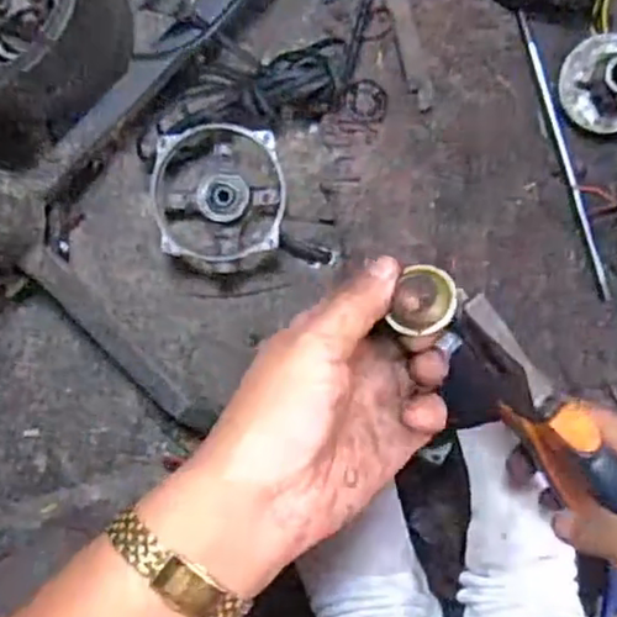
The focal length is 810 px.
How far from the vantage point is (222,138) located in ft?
1.705

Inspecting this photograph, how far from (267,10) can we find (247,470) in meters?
0.358

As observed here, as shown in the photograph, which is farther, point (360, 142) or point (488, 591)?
point (360, 142)

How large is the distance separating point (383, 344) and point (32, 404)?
315 mm

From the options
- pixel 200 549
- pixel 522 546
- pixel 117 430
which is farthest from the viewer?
pixel 117 430

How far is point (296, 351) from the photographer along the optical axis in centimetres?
29.8

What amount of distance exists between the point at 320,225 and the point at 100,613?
31.2 cm

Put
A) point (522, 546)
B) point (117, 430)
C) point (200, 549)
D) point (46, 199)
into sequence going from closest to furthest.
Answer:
point (200, 549), point (522, 546), point (46, 199), point (117, 430)

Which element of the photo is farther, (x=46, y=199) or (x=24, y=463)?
(x=24, y=463)

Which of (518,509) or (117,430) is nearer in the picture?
(518,509)

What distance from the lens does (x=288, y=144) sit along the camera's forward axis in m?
0.534

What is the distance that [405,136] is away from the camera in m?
0.513

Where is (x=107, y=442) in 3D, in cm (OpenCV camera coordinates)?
(-13.6, 9.1, 55.6)

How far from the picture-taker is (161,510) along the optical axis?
0.932ft

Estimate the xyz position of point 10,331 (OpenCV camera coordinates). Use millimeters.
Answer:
(-201, 15, 555)

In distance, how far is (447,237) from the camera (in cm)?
51.8

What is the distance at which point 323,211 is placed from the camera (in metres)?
0.531

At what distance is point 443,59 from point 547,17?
68mm

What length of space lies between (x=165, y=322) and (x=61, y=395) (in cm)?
8.9

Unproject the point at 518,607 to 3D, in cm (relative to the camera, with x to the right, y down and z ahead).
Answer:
(11.2, 15.9, 42.4)

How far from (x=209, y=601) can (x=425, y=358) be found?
0.407 ft

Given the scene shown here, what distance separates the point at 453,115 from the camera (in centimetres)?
51.0

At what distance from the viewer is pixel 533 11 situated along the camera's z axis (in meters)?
0.497
